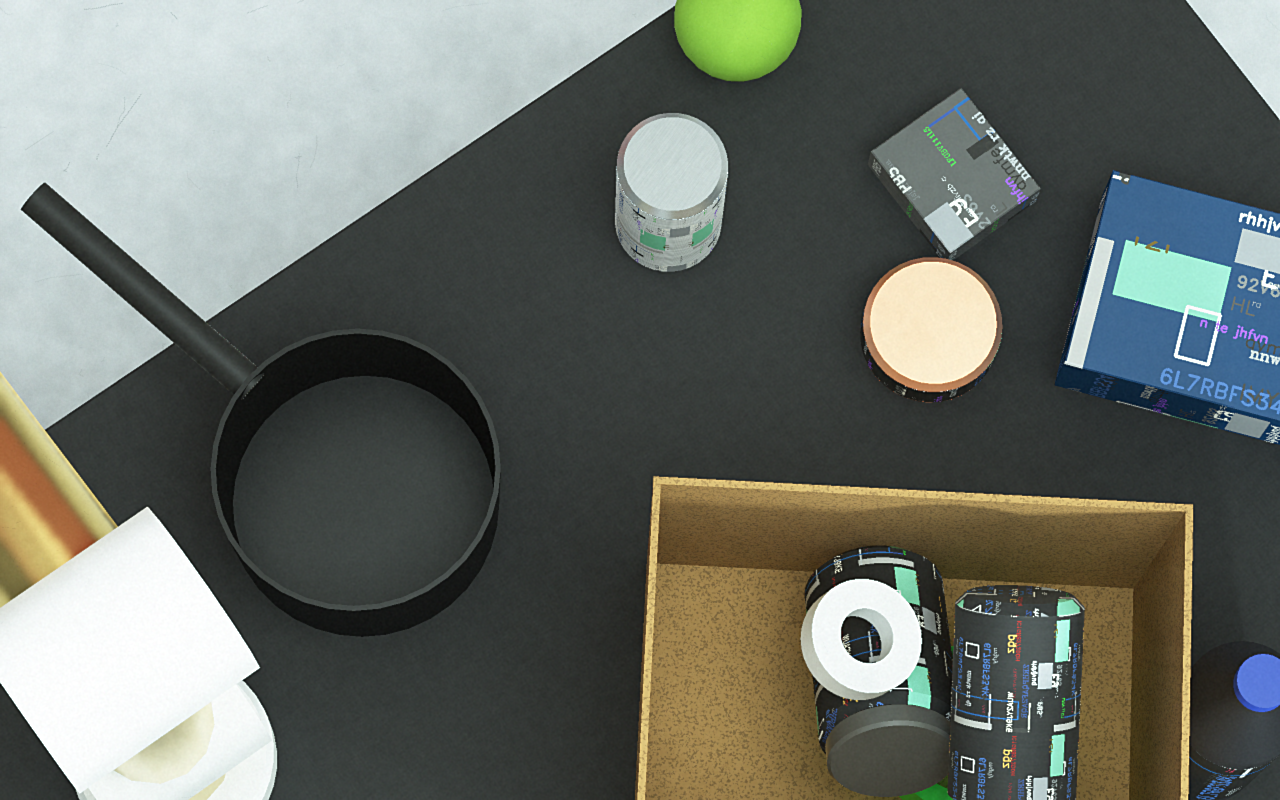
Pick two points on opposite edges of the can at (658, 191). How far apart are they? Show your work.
Actual size ≈ 6.4 cm
Edges: (616, 190), (724, 194)
Apparent size = √((724 - 616)² + (194 - 190)²) = 108 px
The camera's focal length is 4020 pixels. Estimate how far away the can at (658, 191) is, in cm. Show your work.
Distance from the camera = focal length × actual size / apparent size = 4020 × 6.4 / 108 = 238.2 cm
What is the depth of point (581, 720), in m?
2.421
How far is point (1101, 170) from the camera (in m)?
2.510
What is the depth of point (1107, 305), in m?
2.432
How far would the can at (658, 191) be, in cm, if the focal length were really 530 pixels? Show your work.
Distance from the camera = focal length × actual size / apparent size = 530 × 6.4 / 108 = 31.4 cm
